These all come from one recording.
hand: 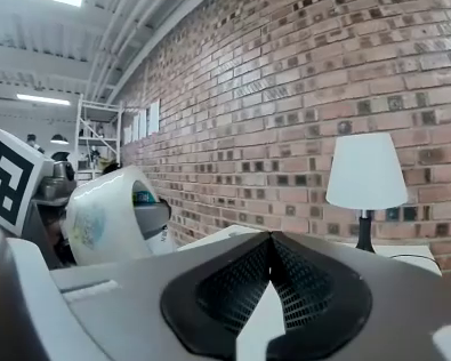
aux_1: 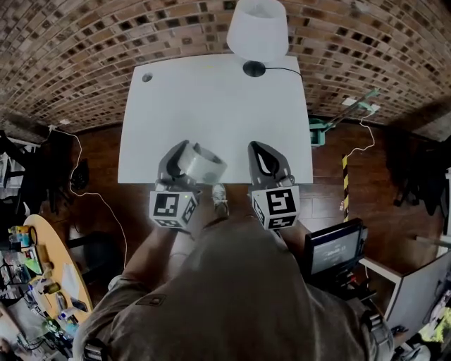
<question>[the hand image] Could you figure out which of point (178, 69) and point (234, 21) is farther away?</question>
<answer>point (178, 69)</answer>
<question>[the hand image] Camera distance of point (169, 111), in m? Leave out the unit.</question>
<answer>1.273</answer>
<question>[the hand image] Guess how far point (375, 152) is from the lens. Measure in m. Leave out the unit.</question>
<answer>0.272</answer>
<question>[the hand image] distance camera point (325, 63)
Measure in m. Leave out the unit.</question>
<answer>0.453</answer>
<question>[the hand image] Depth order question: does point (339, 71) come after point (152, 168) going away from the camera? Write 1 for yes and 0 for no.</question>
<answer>0</answer>
